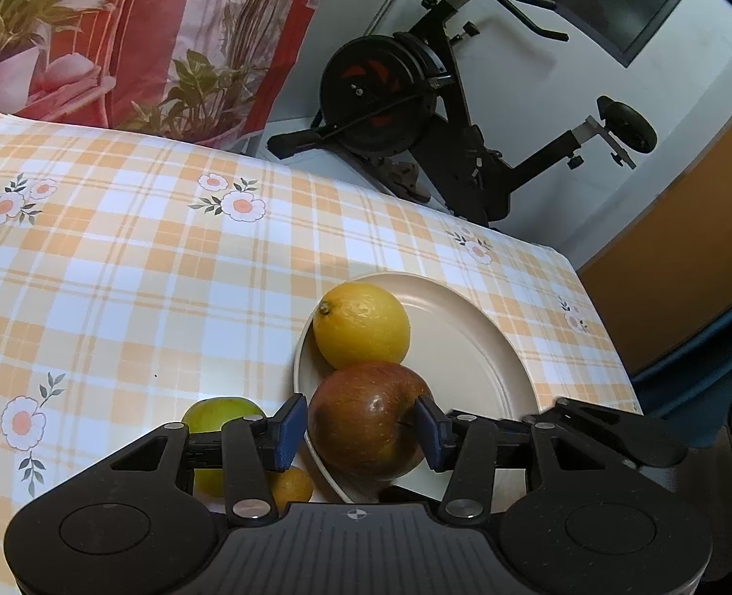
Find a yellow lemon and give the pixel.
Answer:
[361,326]

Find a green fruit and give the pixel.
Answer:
(220,415)

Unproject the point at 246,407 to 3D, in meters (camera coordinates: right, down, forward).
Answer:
(-0.053, 0.049, 0.150)

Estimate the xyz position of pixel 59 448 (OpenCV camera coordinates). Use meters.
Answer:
(-0.156, 0.074, 0.121)

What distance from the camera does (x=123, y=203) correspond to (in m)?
0.226

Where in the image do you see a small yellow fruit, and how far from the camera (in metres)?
[293, 488], 0.152 metres

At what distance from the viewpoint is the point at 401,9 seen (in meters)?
1.135

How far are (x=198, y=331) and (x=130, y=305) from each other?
4.8cm

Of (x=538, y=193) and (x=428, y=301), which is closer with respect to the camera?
(x=428, y=301)

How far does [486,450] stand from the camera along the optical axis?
0.268 feet

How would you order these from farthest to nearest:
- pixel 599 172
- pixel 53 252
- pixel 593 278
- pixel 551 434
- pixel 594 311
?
1. pixel 599 172
2. pixel 593 278
3. pixel 594 311
4. pixel 53 252
5. pixel 551 434

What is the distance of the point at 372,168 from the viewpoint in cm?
135.3

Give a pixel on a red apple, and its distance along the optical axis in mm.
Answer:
[370,420], 147 mm

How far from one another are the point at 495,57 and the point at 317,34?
66.0 cm

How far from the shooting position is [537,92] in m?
1.057

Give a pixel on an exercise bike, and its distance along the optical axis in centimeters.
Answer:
(414,101), 106.5 centimeters

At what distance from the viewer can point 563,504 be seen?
5.2 cm

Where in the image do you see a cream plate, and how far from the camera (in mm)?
(467, 343), 291 mm

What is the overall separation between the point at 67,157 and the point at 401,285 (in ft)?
1.047

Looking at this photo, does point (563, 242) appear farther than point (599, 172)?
Yes

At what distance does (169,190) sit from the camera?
255mm

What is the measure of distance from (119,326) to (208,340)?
5.8 centimetres

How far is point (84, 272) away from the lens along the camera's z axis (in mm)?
181
